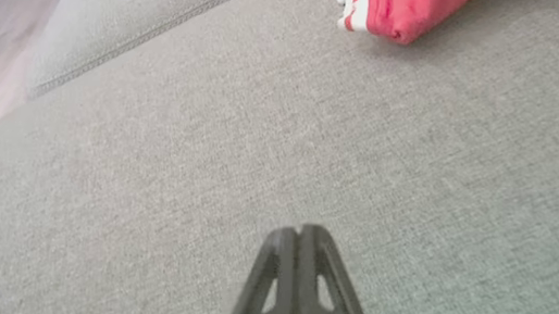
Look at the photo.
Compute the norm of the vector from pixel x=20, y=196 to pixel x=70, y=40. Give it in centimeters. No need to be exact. 41 cm.
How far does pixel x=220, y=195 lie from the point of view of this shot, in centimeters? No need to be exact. 22 cm.
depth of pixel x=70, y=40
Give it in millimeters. 649 mm.
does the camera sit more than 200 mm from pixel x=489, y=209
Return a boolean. False
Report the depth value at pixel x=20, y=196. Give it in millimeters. 289 mm.
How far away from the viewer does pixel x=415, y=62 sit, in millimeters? 239 mm.
